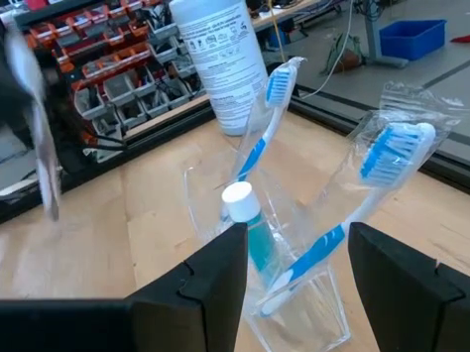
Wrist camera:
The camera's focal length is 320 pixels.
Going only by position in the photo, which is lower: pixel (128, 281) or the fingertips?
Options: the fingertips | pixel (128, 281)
pixel (128, 281)
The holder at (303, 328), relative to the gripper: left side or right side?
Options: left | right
right
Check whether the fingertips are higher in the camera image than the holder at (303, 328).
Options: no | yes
yes
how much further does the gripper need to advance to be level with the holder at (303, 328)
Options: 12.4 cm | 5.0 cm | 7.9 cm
7.9 cm
